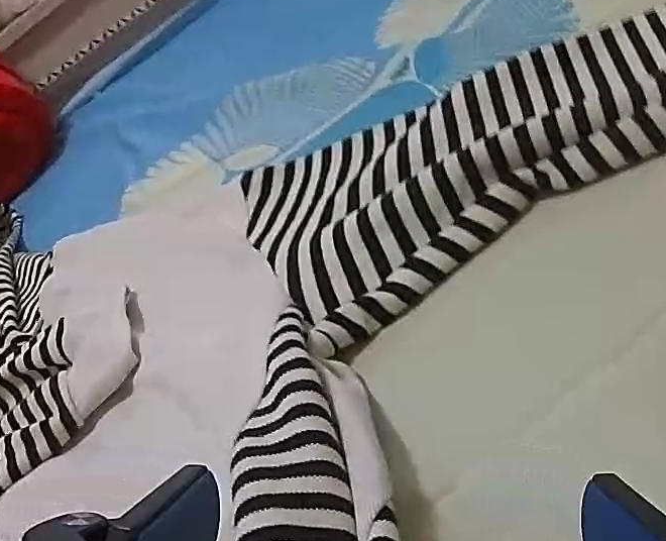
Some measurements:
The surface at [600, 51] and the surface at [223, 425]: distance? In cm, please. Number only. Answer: 31.0
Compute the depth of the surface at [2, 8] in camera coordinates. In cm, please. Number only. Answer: 134.6
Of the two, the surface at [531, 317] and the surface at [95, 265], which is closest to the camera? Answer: surface at [531, 317]
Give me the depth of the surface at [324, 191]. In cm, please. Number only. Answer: 48.8
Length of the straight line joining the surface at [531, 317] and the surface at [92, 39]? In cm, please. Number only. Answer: 127.5
